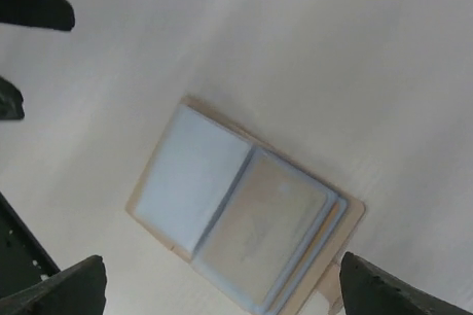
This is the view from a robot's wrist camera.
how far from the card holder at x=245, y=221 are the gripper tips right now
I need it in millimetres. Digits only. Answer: 125
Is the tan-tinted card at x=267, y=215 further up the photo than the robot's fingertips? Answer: yes
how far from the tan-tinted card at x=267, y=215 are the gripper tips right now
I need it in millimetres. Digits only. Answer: 121
